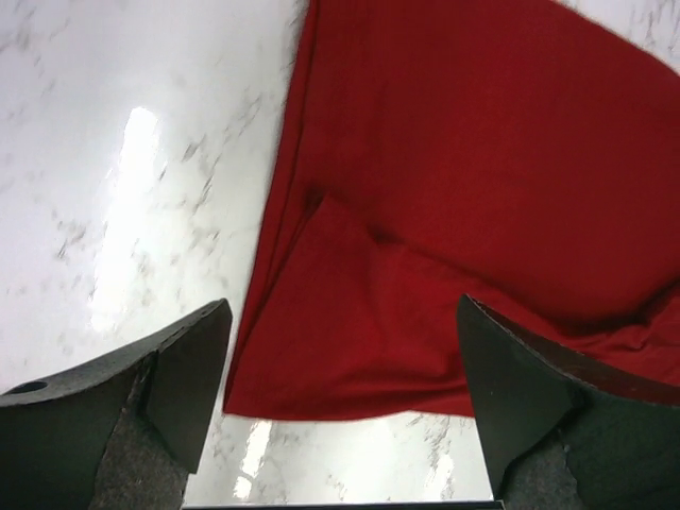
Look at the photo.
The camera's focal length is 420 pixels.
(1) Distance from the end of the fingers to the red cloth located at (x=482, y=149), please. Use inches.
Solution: 8.3 in
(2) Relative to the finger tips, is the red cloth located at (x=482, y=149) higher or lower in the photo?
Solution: higher
